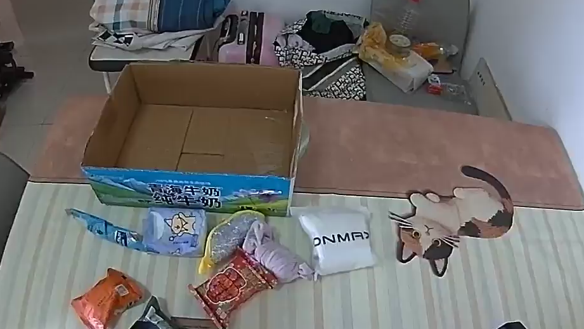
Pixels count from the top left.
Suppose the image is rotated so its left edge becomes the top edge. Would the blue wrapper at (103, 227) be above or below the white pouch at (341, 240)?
above
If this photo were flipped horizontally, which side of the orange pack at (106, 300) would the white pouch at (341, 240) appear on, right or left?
left
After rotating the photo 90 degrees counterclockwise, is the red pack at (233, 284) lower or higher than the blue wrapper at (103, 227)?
higher
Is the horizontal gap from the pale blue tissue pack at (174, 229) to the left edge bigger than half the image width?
no
